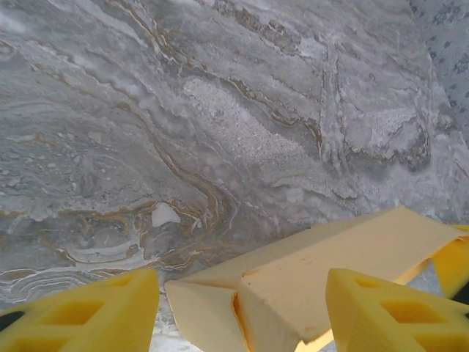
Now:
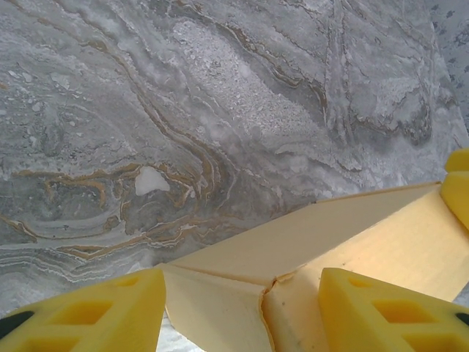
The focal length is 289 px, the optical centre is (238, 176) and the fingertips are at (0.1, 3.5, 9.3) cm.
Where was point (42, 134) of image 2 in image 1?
[80, 180]
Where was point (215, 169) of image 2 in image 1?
[219, 203]
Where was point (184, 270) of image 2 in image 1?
[185, 283]
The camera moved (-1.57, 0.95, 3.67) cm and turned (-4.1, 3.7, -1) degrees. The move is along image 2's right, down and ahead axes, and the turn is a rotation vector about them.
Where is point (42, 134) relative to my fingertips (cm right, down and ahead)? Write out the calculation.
In image 1: (80, 180)
Lens distortion: small
With the camera's turn undone = (80, 180) rotated by (4.1, -3.7, 1) degrees = (55, 156)
Disparity in y = 156 - 134 = 22 px
Pixels from centre = 156 - 176 = -20 px
Depth = (focal length * move down - pixels from centre * move ahead) / disparity = (289 * 0.95 - (-20) * 3.67) / 22 = (274.55 - (-73.4)) / 22 = 347.95 / 22 = 15.8 cm
Right of the camera: about -10.9 cm
Down from the camera: about -2.3 cm
Offset = (right, down, depth) - fingertips = (-10.9, -2.3, 15.8) - (0.1, 3.5, 9.3) = (-11.0, -5.8, 6.5) cm
Between the fingers? no
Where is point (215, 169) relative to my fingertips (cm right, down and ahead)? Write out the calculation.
In image 1: (219, 203)
Lens distortion: small
With the camera's turn undone = (219, 203) rotated by (4.1, -3.7, 1) degrees = (200, 182)
Disparity in x = 200 - 215 = -15 px
Pixels from centre = 200 - 238 = -38 px
Depth = (focal length * move right - pixels from centre * move ahead) / disparity = (289 * (-1.57) - (-38) * 3.67) / (-15) = (-453.73 - (-139.46)) / (-15) = -314.27 / (-15) = 21.0 cm
Right of the camera = (x - centre x) * depth / focal length = (215 - 238) * 21.0 / 289 = -1.7 cm
Down from the camera = (y - centre y) * depth / focal length = (169 - 176) * 21.0 / 289 = -0.5 cm
Offset = (right, down, depth) - fingertips = (-1.7, -0.5, 21.0) - (0.1, 3.5, 9.3) = (-1.8, -4.0, 11.7) cm
Between the fingers? no
